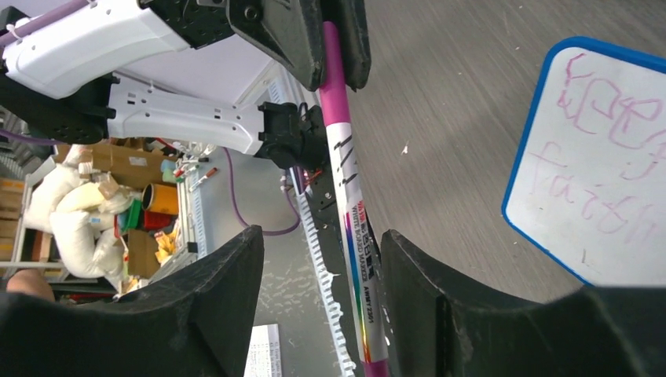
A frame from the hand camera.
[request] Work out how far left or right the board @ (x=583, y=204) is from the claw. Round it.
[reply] Right: 0.21 m.
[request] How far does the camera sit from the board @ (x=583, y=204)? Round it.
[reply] 0.27 m.
